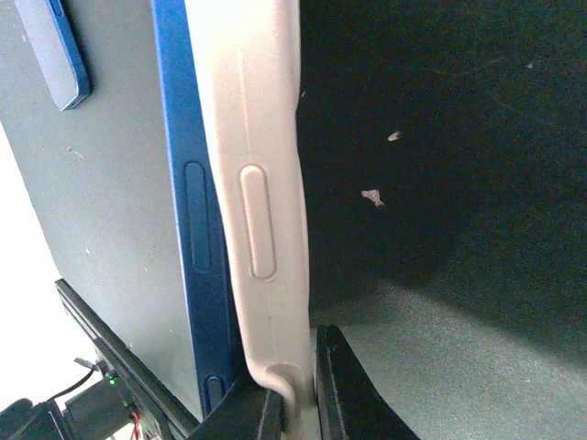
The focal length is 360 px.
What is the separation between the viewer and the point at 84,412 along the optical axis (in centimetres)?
39.2

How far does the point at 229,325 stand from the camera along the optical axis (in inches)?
2.46

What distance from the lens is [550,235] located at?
0.242 feet

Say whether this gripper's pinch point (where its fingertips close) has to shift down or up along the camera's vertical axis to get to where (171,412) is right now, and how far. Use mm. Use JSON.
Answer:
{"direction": "down", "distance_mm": 152}

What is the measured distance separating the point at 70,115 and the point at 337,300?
0.845 feet

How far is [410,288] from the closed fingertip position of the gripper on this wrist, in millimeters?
36

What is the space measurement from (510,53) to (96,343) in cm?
53.8

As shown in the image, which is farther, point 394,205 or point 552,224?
point 394,205

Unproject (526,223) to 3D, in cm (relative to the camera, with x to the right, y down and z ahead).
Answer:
(5.1, 0.0, 7.6)

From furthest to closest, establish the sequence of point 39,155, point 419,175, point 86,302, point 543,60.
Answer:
point 86,302, point 39,155, point 419,175, point 543,60

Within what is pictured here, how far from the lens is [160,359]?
0.321 meters

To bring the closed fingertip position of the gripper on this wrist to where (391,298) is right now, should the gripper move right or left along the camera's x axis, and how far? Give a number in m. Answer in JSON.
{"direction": "right", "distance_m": 0.028}

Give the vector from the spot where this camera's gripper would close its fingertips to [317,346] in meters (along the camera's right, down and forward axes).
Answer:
(0.003, -0.005, -0.016)

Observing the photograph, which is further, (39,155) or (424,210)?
(39,155)

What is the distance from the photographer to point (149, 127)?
184 millimetres

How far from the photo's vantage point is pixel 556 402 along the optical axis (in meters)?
0.085

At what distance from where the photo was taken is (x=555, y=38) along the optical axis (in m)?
0.063

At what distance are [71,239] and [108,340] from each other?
132mm

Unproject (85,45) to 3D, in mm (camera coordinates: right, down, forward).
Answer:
(-119, -103, 208)

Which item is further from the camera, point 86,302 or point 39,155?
point 86,302

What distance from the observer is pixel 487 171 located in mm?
78

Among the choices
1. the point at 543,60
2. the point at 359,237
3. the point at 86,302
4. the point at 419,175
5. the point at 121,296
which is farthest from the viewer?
the point at 86,302

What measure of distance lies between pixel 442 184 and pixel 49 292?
0.749 m

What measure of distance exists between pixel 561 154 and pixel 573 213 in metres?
0.012

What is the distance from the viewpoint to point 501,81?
0.232ft

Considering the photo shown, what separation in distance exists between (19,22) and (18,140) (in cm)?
23.1

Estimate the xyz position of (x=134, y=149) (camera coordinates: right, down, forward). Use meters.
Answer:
(-0.090, -0.041, 0.207)
